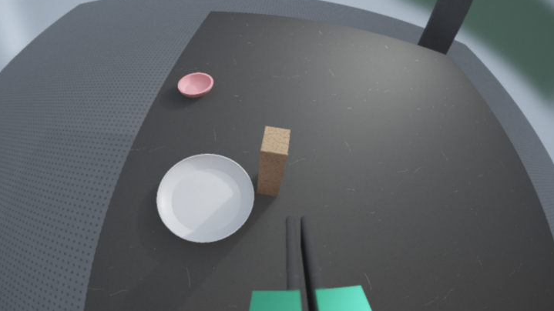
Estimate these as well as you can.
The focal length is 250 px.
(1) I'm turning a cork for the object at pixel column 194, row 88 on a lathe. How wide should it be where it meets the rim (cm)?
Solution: approx. 7.7 cm
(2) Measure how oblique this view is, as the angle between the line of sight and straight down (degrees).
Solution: approx. 37 degrees
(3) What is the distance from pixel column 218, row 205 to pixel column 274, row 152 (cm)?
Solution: approx. 14.4 cm
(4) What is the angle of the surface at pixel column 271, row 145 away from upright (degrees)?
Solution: approx. 90 degrees
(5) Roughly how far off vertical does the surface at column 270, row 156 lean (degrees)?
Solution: approx. 1 degree
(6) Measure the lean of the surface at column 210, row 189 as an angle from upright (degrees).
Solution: approx. 90 degrees
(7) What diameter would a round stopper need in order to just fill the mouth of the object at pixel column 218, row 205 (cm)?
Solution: approx. 16.0 cm
